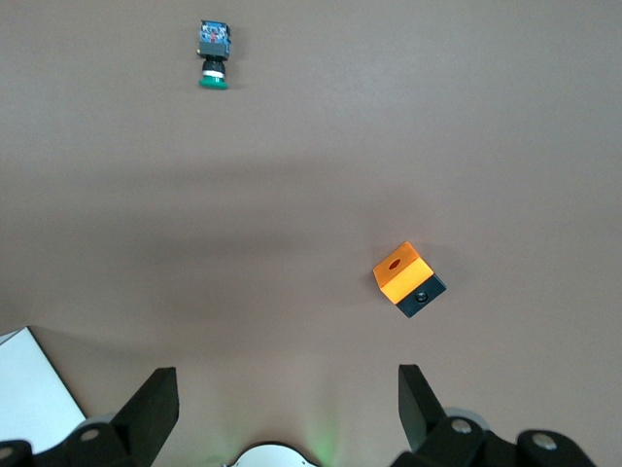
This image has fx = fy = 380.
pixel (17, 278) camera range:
611mm
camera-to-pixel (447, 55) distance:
512mm
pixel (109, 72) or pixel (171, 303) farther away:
pixel (171, 303)
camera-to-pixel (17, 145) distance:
547mm
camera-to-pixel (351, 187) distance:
567mm
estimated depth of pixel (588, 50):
509mm
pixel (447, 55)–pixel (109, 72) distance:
468mm
